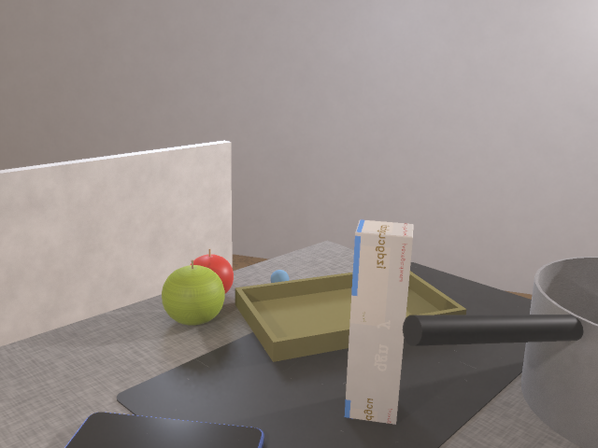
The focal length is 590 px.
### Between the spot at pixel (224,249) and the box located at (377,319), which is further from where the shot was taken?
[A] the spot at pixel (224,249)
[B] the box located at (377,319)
A

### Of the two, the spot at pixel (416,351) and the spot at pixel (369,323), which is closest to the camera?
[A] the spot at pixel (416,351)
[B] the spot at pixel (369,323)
B

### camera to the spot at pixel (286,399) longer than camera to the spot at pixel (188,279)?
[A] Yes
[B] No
B

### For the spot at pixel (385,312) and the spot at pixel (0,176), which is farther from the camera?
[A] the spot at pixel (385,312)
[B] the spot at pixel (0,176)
B

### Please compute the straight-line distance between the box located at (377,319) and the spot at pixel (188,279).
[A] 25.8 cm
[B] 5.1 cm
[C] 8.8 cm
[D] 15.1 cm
A

